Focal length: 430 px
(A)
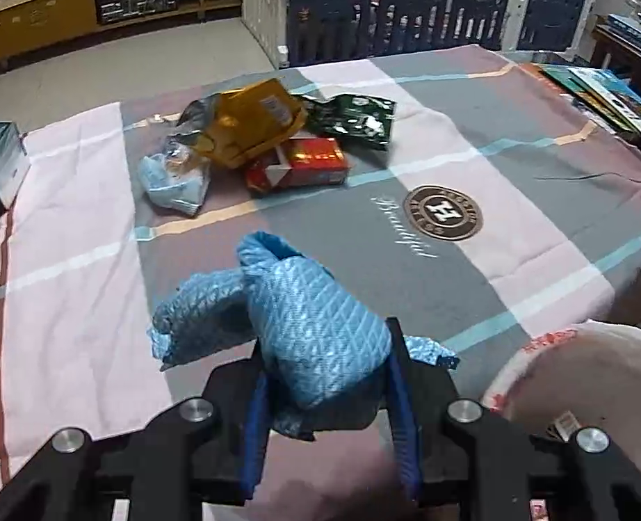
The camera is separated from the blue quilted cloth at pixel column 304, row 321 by 9.8 centimeters.
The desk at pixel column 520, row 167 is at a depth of 48.5 centimeters.
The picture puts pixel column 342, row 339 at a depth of 9.8 centimeters.
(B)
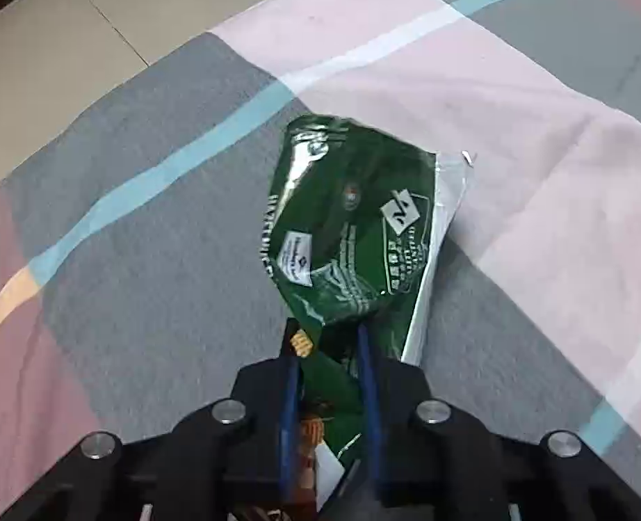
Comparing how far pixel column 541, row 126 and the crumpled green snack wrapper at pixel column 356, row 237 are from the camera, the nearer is the crumpled green snack wrapper at pixel column 356, row 237.
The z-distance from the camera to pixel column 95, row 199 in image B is 18.6 centimeters.
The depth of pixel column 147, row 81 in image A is 158.9 centimeters.
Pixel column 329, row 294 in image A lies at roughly 10.6 centimeters from the camera.
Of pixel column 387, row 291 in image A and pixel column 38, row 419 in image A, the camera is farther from pixel column 387, row 291 in image A.
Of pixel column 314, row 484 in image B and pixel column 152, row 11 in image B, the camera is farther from pixel column 152, row 11 in image B.
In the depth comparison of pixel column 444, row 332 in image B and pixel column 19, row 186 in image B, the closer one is pixel column 444, row 332 in image B.
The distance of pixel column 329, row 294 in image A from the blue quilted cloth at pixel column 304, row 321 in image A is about 1.1 centimeters.
